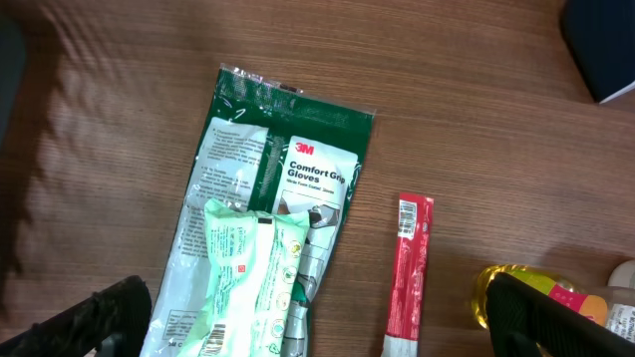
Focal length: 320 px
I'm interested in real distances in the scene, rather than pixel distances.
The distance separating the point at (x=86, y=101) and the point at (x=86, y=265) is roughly 5 inches.
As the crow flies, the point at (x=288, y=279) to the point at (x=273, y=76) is 7 inches.
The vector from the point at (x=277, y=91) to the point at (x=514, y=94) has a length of 9 inches.
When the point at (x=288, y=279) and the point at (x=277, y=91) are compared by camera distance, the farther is the point at (x=277, y=91).
